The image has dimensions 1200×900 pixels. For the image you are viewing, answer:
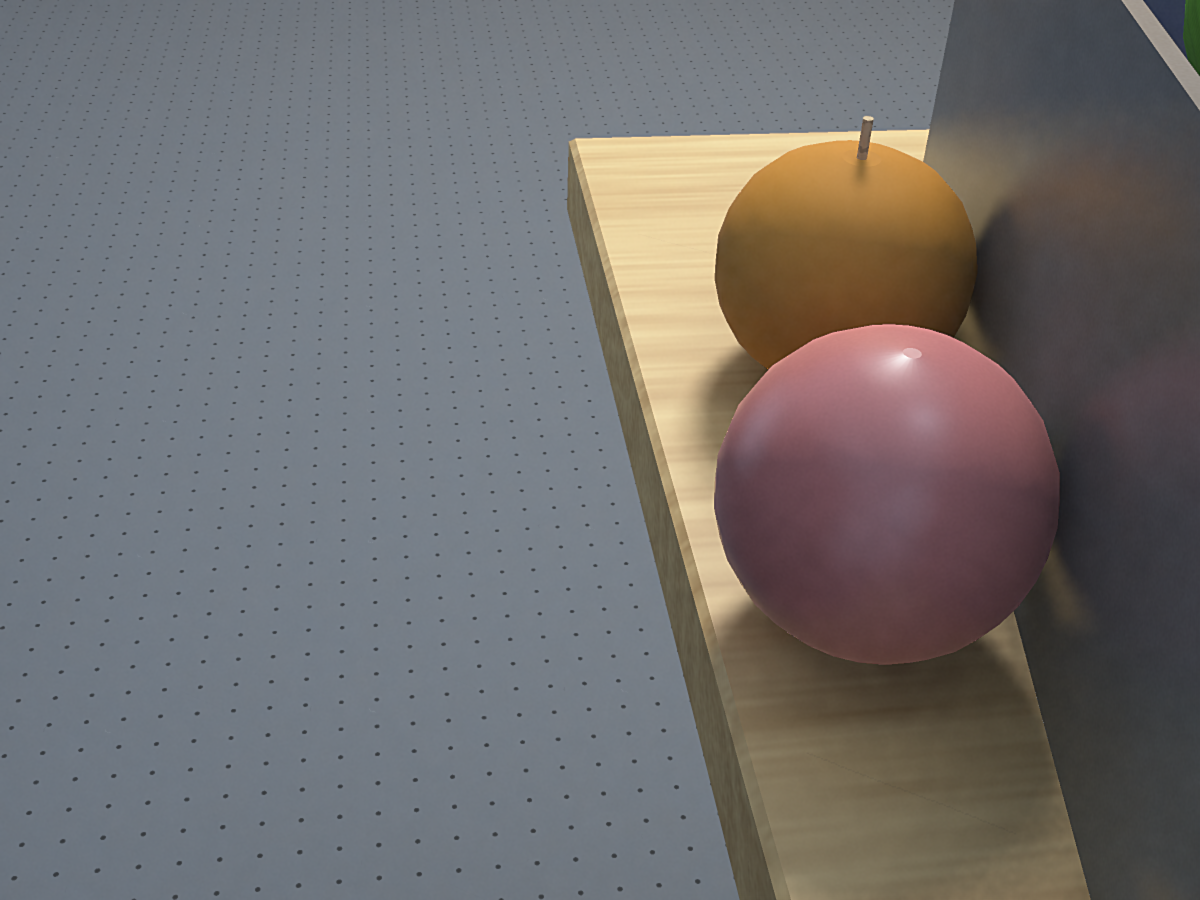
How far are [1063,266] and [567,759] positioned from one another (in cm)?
92.0

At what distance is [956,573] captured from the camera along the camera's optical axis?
0.24m

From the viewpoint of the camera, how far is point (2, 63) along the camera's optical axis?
2.22 m

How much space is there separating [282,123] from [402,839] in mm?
1323

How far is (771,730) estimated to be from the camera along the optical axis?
0.27 meters

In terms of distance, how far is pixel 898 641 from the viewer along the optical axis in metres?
0.25

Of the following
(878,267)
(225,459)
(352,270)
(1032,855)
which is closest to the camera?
(1032,855)

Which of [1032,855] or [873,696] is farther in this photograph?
[873,696]

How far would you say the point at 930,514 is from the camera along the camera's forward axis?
0.24 meters

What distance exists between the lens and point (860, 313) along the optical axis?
322 mm

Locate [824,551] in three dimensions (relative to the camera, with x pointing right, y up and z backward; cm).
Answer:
(4.0, -1.8, -24.6)

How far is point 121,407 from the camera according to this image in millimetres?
1502

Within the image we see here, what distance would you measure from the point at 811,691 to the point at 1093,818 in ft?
0.19

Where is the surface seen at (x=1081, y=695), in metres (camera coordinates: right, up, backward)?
(0.088, -0.045, -0.251)

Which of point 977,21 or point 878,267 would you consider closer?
point 878,267

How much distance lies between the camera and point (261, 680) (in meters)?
1.20

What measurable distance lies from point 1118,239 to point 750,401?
0.237 ft

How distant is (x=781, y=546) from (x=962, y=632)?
0.124 feet

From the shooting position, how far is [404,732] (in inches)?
45.56

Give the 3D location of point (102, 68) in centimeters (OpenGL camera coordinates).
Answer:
(-79.8, 61.2, -221.7)

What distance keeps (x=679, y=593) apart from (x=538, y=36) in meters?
2.21

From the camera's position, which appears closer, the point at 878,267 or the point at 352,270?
the point at 878,267

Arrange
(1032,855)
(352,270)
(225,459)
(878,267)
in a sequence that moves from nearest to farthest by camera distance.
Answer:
(1032,855), (878,267), (225,459), (352,270)
